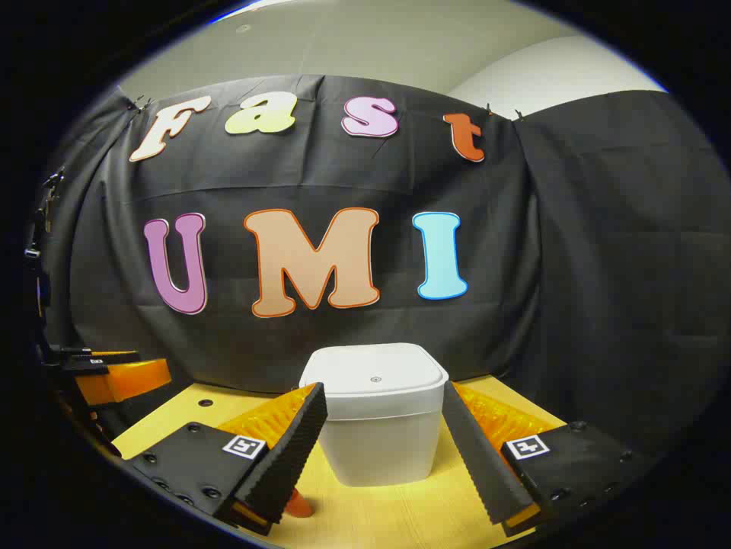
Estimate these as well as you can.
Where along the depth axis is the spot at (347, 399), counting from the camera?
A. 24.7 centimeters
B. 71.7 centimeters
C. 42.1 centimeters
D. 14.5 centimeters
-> A.
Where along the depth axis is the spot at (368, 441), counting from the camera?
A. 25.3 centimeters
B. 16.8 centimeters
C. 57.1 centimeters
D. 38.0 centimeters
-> A.
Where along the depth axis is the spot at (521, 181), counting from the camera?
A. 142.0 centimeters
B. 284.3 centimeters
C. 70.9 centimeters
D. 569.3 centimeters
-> C.
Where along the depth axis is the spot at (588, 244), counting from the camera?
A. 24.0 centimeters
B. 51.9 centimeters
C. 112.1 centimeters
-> B.
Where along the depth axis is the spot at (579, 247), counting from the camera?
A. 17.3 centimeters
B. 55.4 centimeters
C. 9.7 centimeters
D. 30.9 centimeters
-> B.
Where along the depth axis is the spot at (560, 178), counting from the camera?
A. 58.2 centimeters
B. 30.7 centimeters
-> A.
